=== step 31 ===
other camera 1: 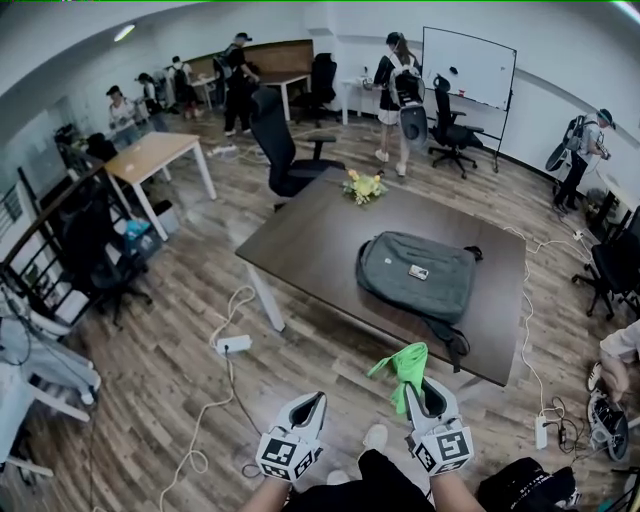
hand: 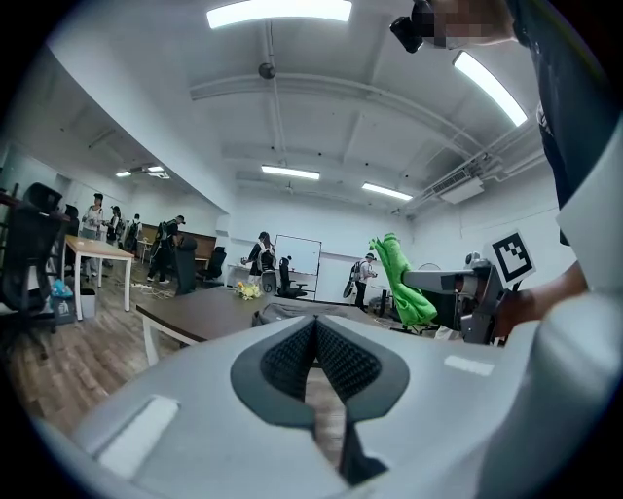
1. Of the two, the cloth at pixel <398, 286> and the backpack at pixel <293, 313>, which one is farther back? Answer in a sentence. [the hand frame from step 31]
Seen from the camera, of the cloth at pixel <398, 286> and the backpack at pixel <293, 313> the further one is the backpack.
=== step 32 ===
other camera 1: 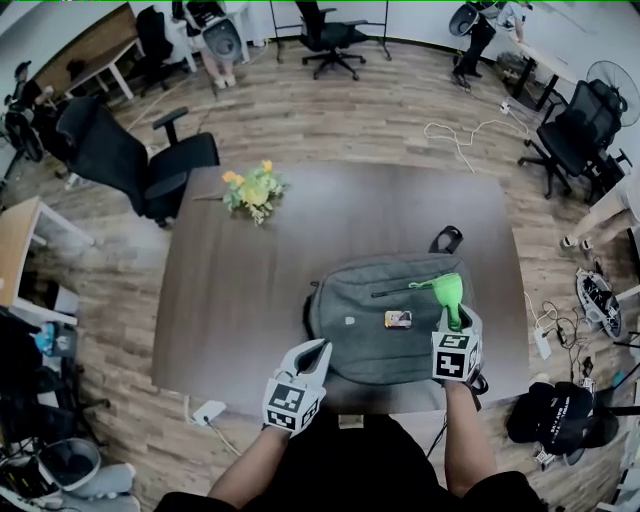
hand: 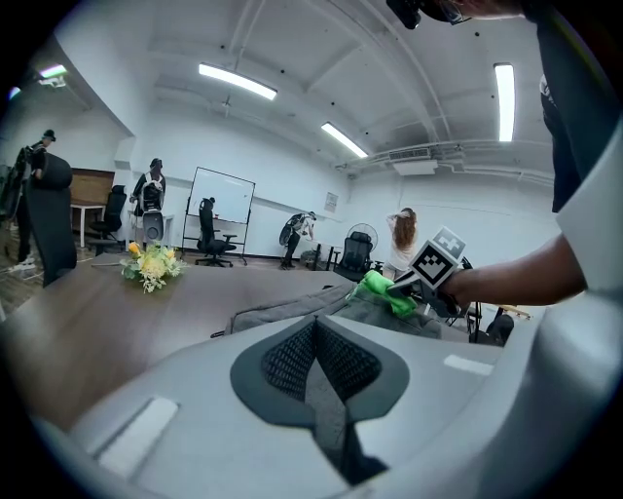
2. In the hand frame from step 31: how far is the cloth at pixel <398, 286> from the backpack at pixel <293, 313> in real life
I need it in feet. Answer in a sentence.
The vector from the backpack at pixel <293, 313> to the cloth at pixel <398, 286> has a length of 2.0 feet.
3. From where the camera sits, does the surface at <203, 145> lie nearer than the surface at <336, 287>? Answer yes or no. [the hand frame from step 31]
Yes.
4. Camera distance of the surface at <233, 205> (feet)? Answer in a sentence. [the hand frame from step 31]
The surface at <233, 205> appears at a camera distance of 12.4 feet.
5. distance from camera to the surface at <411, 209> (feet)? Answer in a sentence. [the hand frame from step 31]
The surface at <411, 209> has a depth from the camera of 12.8 feet.
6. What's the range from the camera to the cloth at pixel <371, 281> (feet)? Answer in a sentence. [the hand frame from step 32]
In camera coordinates, the cloth at pixel <371, 281> has a depth of 1.2 feet.
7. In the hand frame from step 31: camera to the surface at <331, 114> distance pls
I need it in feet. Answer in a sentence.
The estimated depth of the surface at <331, 114> from the camera is 6.2 feet.
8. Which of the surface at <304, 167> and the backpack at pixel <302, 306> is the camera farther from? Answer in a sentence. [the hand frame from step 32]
Of the surface at <304, 167> and the backpack at pixel <302, 306>, the one with the larger depth is the surface at <304, 167>.
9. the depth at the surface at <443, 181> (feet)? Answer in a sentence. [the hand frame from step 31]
Looking through the camera, the surface at <443, 181> is about 7.2 feet away.
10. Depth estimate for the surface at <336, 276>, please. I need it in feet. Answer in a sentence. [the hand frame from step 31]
The distance from the camera to the surface at <336, 276> comes out to 13.0 feet.
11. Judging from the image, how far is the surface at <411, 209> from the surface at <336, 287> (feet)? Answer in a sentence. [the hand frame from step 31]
The real-world distance between the surface at <411, 209> and the surface at <336, 287> is approximately 10.6 feet.
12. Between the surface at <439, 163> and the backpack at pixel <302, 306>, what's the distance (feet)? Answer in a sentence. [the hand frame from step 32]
The actual distance between the surface at <439, 163> and the backpack at pixel <302, 306> is close to 11.5 feet.
